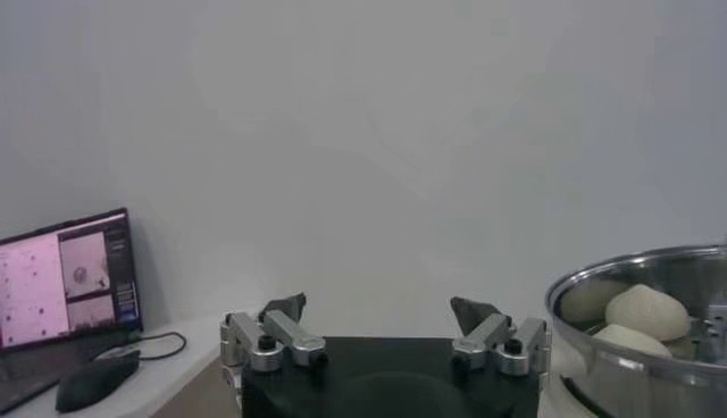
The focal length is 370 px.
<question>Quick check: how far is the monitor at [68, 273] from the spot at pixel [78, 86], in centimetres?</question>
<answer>39.1 cm.</answer>
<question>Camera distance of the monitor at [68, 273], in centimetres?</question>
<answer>76.5 cm.</answer>
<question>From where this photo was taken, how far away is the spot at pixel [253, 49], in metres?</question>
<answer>0.712 m.</answer>
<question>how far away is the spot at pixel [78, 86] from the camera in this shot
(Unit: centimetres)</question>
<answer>78.0 cm.</answer>
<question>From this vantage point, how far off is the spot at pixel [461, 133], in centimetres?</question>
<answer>65.5 cm.</answer>
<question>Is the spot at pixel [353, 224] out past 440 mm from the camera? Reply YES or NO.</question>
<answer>YES.</answer>
